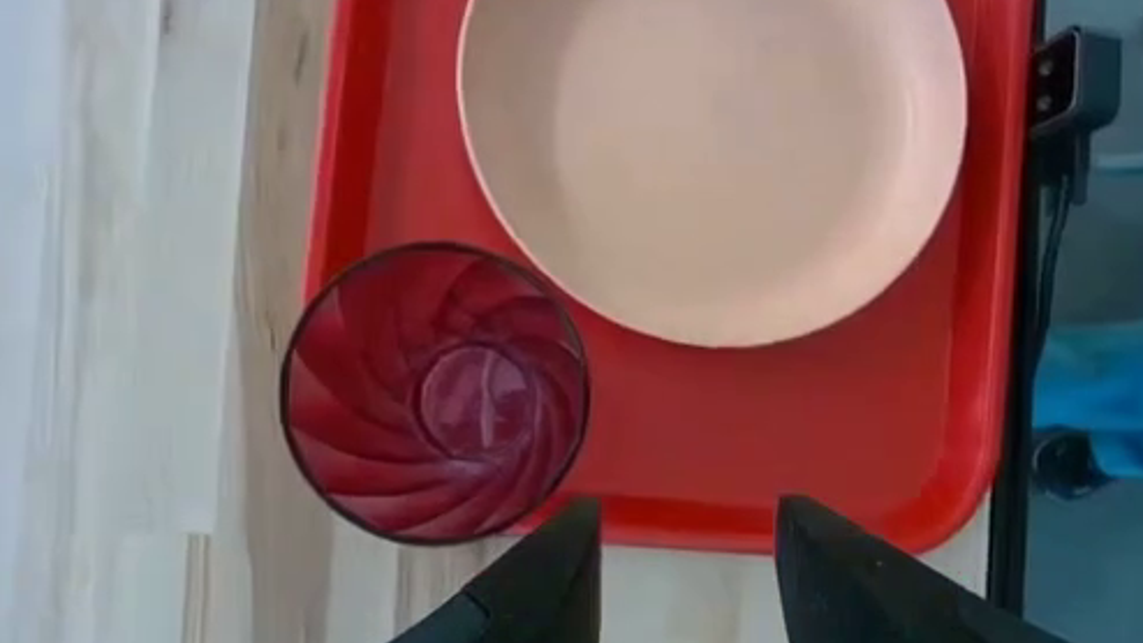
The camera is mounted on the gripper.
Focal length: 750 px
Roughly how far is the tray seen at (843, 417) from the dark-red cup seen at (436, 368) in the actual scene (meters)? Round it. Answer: 0.24 meters
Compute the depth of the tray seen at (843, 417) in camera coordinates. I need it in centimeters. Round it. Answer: 41 centimeters
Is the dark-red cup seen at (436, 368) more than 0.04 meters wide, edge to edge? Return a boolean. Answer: true
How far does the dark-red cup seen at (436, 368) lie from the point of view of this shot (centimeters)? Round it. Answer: 24 centimeters
